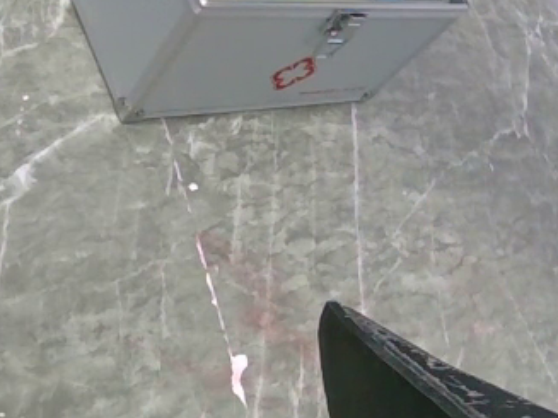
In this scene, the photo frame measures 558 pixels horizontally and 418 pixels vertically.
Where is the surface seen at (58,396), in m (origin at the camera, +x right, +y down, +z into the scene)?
(-0.119, 0.102, 0.381)

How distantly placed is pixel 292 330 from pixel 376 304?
83 millimetres

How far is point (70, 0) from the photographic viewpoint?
53.0cm

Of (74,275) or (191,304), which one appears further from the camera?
(191,304)

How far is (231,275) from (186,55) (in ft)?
0.476

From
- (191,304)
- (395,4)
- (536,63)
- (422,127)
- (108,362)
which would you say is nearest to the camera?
(108,362)

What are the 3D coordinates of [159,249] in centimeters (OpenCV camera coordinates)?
(-7.7, 2.6, 46.7)

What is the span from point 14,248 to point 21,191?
0.039 meters

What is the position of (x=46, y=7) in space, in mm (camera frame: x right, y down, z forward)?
(-167, -145, 512)

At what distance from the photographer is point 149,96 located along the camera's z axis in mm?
486

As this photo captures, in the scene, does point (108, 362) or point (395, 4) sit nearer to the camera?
point (108, 362)

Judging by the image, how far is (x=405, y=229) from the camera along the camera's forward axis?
2.003 ft

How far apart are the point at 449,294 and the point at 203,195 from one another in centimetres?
21.7

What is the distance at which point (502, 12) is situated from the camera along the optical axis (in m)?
0.891

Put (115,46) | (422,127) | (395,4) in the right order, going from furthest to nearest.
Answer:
(422,127) → (395,4) → (115,46)

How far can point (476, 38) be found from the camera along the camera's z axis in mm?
830

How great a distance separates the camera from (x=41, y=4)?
1.676ft

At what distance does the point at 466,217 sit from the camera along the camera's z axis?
0.664 metres

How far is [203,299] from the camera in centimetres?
46.8

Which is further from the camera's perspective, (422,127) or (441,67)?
(441,67)

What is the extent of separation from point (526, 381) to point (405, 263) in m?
0.130

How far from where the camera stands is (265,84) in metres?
0.547

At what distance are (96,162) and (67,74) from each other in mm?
72
